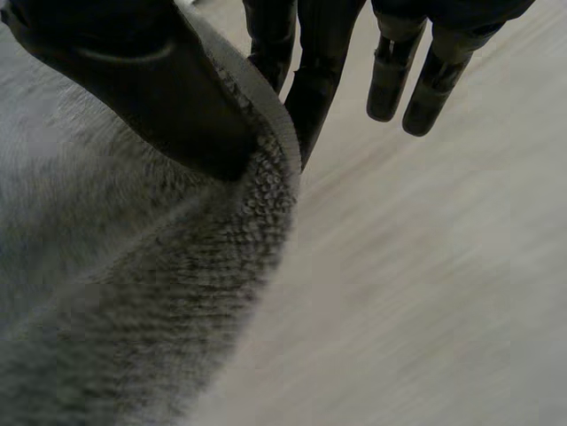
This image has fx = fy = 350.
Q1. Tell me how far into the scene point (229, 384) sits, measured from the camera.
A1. The camera is separated from point (229, 384) by 55.7 cm.

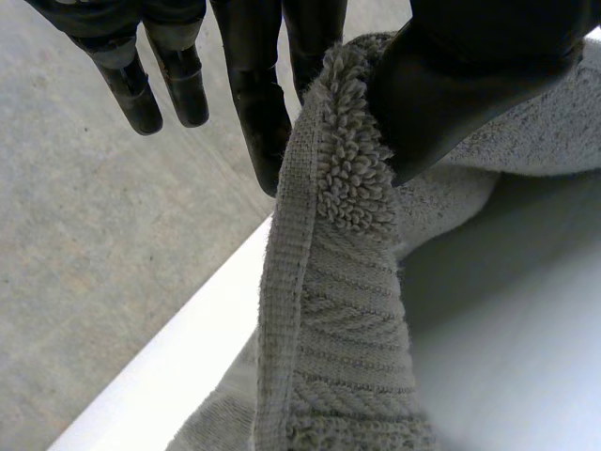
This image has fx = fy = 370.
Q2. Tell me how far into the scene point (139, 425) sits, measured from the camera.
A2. The camera is separated from point (139, 425) by 45.8 cm.

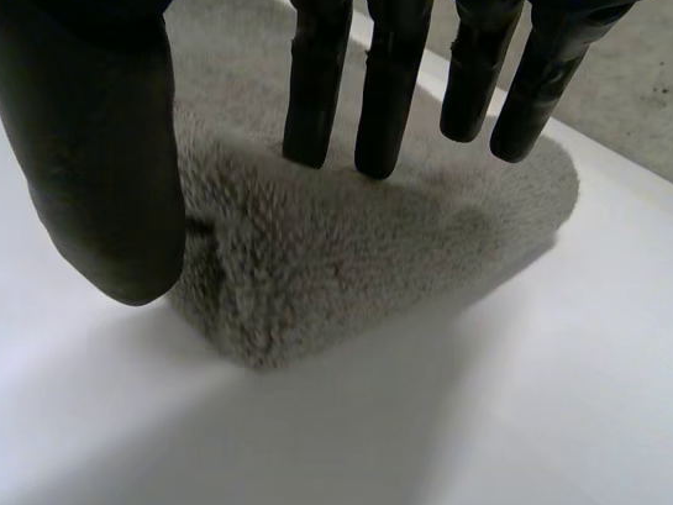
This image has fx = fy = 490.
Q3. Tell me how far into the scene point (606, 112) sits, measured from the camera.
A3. The camera is separated from point (606, 112) by 58.8 cm.

